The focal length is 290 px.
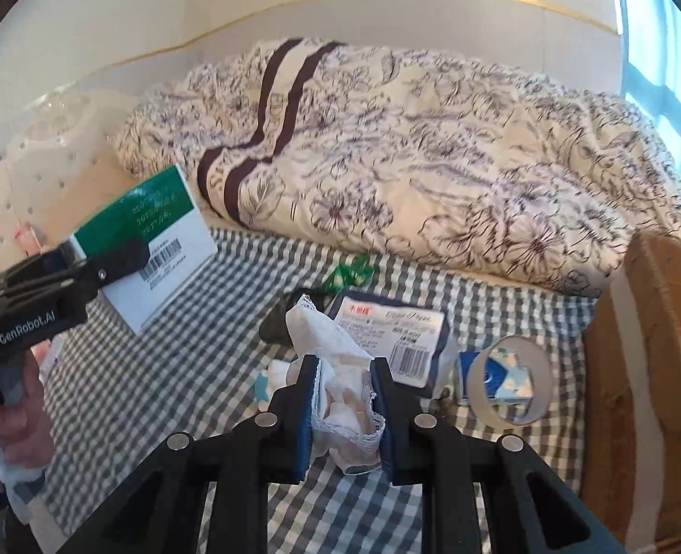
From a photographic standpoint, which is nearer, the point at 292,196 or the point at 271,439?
the point at 271,439

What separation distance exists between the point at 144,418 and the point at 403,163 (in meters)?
0.49

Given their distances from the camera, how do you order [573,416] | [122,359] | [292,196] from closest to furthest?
[573,416], [122,359], [292,196]

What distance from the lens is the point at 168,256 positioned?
16.8 centimetres

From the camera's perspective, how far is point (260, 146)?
620 mm

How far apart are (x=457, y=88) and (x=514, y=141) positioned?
184mm

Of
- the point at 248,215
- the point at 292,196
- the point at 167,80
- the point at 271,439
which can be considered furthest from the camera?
the point at 167,80

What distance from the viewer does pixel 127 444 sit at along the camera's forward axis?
213mm

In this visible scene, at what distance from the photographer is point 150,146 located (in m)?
0.59

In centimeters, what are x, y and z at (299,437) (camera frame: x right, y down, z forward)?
(-1.1, 4.4, 7.1)

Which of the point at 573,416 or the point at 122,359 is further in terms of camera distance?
the point at 122,359

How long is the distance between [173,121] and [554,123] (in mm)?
895

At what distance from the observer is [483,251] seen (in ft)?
1.08

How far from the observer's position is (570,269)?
28.3 cm

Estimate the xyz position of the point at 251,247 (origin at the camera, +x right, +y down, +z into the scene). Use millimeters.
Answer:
(-137, -46, 437)

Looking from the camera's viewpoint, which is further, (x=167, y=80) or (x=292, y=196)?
(x=167, y=80)

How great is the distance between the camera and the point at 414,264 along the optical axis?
1.175 ft

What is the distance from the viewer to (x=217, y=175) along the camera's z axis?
474mm

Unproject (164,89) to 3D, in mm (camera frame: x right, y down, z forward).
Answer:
(-613, -662, 722)

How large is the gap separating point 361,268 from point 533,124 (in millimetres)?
429

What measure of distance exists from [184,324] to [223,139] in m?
0.49

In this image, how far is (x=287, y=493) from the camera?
0.19 metres

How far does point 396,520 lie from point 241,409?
17.3cm
